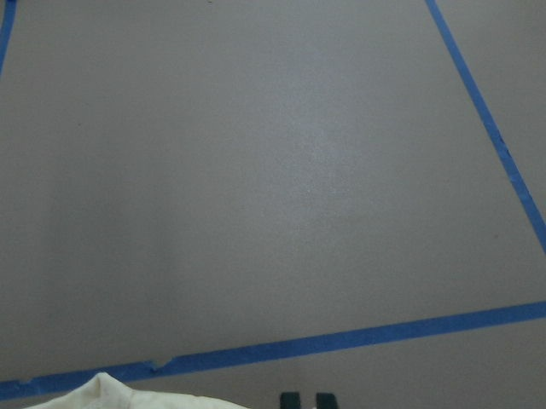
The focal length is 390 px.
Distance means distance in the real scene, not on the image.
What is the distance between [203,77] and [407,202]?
0.19m

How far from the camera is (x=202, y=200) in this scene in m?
0.28

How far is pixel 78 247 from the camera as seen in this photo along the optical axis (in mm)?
261

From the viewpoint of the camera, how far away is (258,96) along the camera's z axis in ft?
1.06

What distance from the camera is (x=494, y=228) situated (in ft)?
0.90

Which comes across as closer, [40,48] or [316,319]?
[316,319]

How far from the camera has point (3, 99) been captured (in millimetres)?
316

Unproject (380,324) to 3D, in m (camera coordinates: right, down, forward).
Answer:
(0.065, 0.075, 0.243)

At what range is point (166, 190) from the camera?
282mm

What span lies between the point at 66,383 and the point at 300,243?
0.16 metres

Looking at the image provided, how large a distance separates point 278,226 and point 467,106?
0.626ft

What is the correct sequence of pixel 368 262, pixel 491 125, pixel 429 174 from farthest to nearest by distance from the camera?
pixel 491 125 > pixel 429 174 > pixel 368 262

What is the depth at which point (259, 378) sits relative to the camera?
22.7 centimetres

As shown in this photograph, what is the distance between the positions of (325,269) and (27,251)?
196 millimetres

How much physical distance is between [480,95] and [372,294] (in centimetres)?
20.2

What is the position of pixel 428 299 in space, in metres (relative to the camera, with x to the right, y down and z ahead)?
(0.098, 0.061, 0.251)

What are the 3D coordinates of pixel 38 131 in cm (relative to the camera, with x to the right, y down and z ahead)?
(-18.1, -5.5, 30.3)

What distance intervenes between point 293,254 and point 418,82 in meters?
0.19

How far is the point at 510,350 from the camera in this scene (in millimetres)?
238

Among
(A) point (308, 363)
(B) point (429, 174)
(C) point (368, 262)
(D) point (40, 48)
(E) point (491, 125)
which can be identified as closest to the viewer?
(A) point (308, 363)

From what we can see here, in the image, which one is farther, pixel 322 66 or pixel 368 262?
pixel 322 66

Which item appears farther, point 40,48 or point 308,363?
point 40,48

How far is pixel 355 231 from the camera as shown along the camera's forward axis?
0.27 metres
